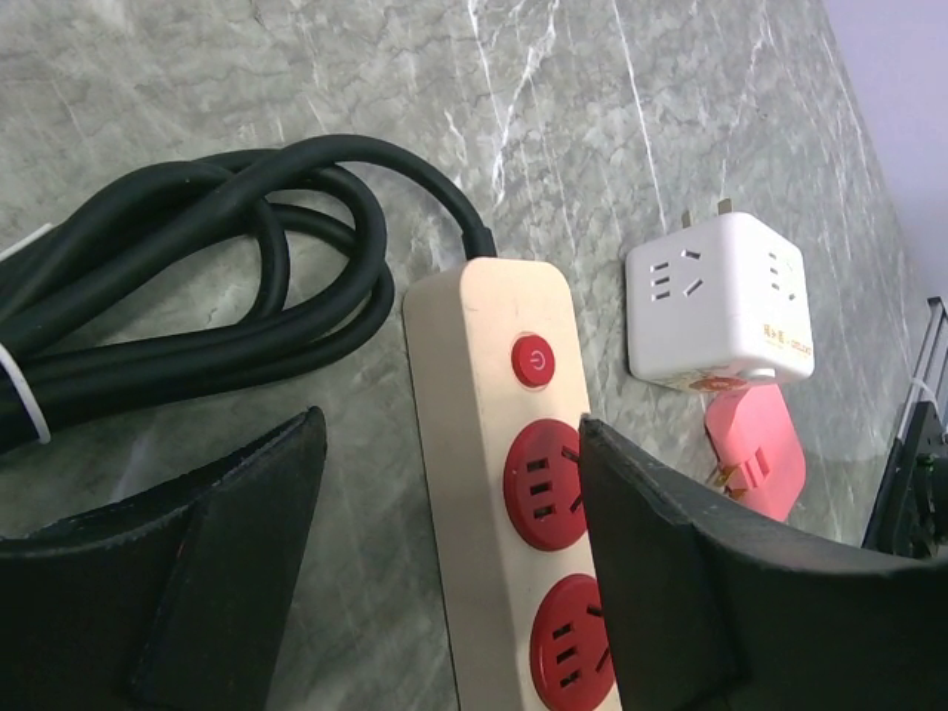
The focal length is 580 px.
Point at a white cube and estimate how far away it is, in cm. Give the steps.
Location: (716, 289)
Opposite edges: (627, 311), (806, 293)
Size in pixels = sqrt((806 - 627)^2 + (311 - 293)^2) = 180 px
True size ≈ 7.1 cm
Distance = focal length * true size / size in pixels = 580 * 7.1 / 180 = 22.9 cm
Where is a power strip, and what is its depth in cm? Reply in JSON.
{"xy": [501, 399], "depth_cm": 15.8}
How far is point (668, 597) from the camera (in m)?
0.081
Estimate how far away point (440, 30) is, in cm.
21.0
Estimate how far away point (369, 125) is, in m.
0.183
